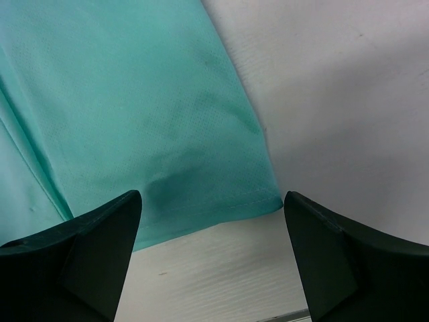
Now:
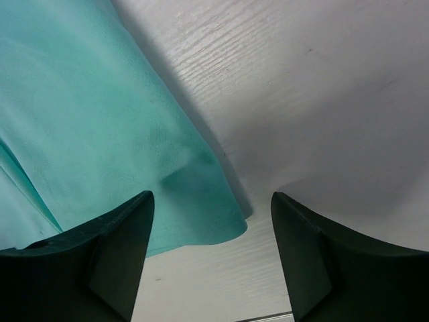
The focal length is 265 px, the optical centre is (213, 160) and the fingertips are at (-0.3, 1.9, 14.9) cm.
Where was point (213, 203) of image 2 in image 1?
[250, 176]
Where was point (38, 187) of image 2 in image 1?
[49, 149]
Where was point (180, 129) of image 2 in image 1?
[230, 94]
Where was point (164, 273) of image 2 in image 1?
[171, 265]
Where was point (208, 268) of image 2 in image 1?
[225, 258]
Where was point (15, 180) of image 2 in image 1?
[15, 138]
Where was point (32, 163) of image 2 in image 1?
[48, 121]
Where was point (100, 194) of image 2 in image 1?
[123, 162]
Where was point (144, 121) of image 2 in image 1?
[191, 85]
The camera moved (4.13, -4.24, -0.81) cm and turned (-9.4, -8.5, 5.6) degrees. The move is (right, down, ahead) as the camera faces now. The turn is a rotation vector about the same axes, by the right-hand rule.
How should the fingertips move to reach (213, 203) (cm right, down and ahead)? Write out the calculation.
Same point in image 1: (250, 176)
Lens distortion: small
Without the rotation = (250, 176) rotated by (9.4, 8.5, -5.6) degrees = (291, 126)
Disparity in x = 291 − 213 = 78 px
Pixels from centre = 291 − 213 = 78 px
Depth = (focal length × move right − pixels from centre × move ahead) / disparity = (265 × 4.13 − 78 × (-0.81)) / 78 = (1094.45 − (-63.18)) / 78 = 1157.63 / 78 = 14.8 cm
Right of the camera = (x − centre x) × depth / focal length = (213 − 213) × 14.8 / 265 = 0.0 cm
Down from the camera = (y − centre y) × depth / focal length = (203 − 160) × 14.8 / 265 = 2.4 cm
Offset = (right, down, depth) − fingertips = (0.0, 2.4, 14.8) − (-0.3, 1.9, 14.9) = (0.3, 0.5, -0.1) cm
Would closing now pinch that exact spot? yes
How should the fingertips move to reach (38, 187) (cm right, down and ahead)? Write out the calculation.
Same point in image 1: (49, 149)
Lens distortion: small
Without the rotation = (49, 149) rotated by (9.4, 8.5, -5.6) degrees = (95, 121)
Disparity in y = 121 − 187 = -66 px
Pixels from centre = 121 − 160 = -39 px
Depth = (focal length × move down − pixels from centre × move ahead) / disparity = (265 × (-4.24) − (-39) × (-0.81)) / (-66) = (-1123.6 − 31.59) / (-66) = -1155.19 / (-66) = 17.5 cm
Right of the camera = (x − centre x) × depth / focal length = (38 − 213) × 17.5 / 265 = -11.6 cm
Down from the camera = (y − centre y) × depth / focal length = (187 − 160) × 17.5 / 265 = 1.8 cm
Offset = (right, down, depth) − fingertips = (-11.6, 1.8, 17.5) − (-0.3, 1.9, 14.9) = (-11.3, -0.1, 2.6) cm
Would closing now pinch that exact spot? no
